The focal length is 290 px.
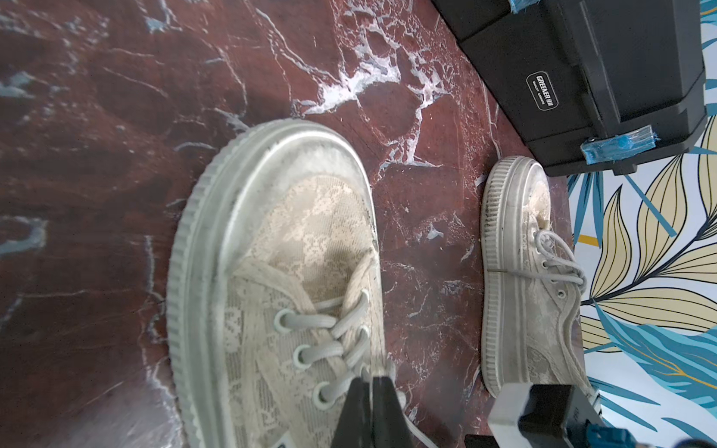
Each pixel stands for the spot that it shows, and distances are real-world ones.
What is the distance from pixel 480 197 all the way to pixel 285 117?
243 mm

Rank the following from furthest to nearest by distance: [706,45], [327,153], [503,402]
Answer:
[706,45]
[503,402]
[327,153]

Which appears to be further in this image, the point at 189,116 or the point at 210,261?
the point at 189,116

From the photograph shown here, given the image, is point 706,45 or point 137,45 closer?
point 137,45

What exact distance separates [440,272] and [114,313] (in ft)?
0.751

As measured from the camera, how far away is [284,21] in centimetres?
18.5

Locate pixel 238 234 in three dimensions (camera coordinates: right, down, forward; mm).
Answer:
(-46, 4, 112)

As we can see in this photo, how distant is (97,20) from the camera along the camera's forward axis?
127 mm

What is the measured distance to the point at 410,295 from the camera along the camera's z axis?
0.239 m

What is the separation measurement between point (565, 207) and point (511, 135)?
25.0 cm

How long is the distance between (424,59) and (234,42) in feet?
0.610

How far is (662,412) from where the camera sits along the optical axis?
50.6cm

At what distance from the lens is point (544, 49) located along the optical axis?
0.292m

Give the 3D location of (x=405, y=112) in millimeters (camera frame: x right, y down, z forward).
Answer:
(42, -92, 254)

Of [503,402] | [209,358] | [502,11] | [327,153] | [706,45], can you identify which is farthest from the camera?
[706,45]

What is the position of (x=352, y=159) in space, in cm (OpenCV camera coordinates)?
(-0.3, -3.0, 14.5)

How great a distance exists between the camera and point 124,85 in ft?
0.430

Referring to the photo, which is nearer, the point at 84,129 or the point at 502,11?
the point at 84,129

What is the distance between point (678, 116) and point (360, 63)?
37.8 centimetres

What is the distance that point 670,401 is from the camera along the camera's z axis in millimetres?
499

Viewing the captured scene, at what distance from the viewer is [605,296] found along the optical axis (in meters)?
0.571

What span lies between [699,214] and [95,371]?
2.536ft

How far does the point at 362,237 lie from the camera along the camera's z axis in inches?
5.88
